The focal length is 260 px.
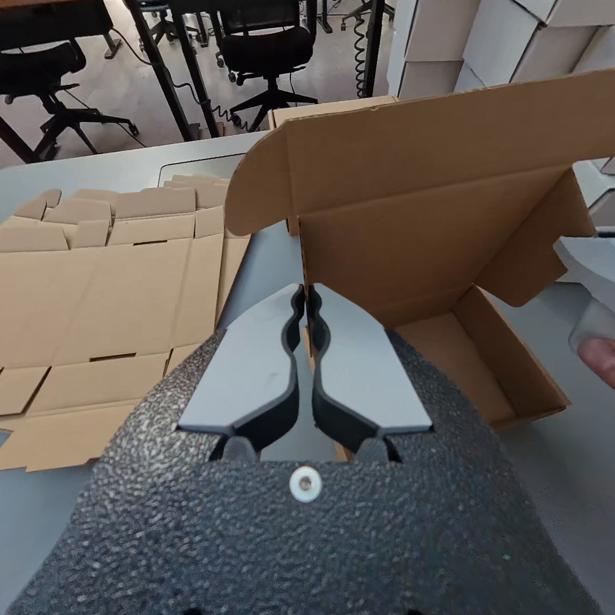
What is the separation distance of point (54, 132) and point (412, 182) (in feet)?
8.423

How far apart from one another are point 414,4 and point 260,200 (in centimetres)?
34.6

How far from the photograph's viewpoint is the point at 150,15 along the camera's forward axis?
3.541 metres

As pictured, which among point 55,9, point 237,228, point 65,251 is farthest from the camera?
point 55,9

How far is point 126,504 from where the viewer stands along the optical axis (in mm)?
49

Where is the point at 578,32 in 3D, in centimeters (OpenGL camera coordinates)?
(20.4, 20.7, -19.5)

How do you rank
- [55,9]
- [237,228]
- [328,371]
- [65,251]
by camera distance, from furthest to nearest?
[55,9]
[65,251]
[237,228]
[328,371]

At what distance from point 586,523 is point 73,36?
193.9 centimetres

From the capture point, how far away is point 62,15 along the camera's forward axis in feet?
3.376

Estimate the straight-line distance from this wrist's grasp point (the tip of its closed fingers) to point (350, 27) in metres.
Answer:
4.279

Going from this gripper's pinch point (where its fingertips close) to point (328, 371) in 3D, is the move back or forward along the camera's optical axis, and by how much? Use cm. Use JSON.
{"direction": "back", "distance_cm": 6.6}

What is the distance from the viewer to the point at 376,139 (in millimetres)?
97

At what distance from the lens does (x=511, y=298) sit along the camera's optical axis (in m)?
0.181

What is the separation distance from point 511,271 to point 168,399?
21.0 cm

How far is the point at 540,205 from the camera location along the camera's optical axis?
146 mm

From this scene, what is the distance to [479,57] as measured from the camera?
0.261 meters

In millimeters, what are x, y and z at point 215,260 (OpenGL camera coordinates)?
(-100, 51, -282)

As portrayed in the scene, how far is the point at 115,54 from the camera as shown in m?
2.864

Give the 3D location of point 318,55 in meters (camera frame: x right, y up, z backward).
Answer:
(0.110, 2.511, -2.572)

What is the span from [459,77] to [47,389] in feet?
1.721

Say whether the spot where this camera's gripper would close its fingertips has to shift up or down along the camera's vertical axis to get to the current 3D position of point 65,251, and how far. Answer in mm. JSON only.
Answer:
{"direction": "up", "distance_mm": 55}

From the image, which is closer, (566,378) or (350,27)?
(566,378)

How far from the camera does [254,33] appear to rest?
8.297ft

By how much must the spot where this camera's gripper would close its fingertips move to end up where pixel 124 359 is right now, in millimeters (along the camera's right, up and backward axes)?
(-159, -56, -82)

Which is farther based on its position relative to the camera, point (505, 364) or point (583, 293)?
point (583, 293)

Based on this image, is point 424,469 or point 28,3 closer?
point 424,469

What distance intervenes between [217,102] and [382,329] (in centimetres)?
280.0
